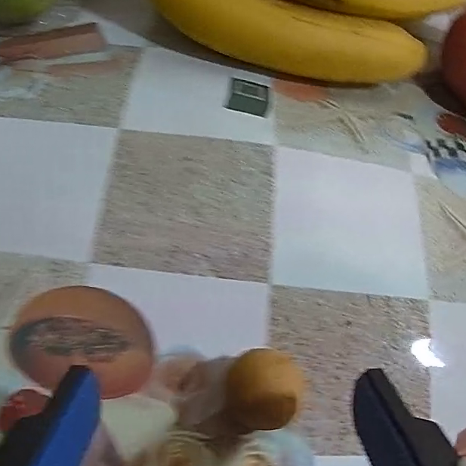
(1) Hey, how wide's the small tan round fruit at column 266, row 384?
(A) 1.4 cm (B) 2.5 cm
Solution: (B) 2.5 cm
